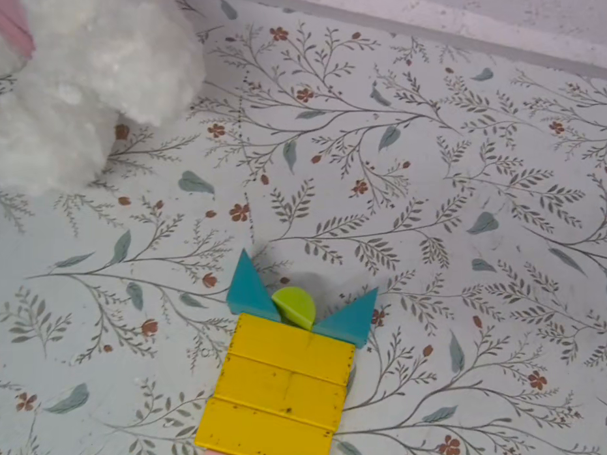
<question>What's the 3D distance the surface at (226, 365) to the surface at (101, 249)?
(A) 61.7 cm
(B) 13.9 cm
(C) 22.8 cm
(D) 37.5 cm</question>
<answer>B</answer>
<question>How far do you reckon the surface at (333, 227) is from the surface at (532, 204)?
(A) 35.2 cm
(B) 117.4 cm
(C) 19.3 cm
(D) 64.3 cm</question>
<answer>C</answer>
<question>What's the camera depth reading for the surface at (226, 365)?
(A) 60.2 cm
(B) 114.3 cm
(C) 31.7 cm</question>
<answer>C</answer>
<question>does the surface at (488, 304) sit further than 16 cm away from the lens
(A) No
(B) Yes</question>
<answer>B</answer>
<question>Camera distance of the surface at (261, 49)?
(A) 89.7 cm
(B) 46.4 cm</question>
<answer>B</answer>
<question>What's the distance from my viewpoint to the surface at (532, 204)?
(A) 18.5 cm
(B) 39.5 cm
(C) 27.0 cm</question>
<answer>B</answer>
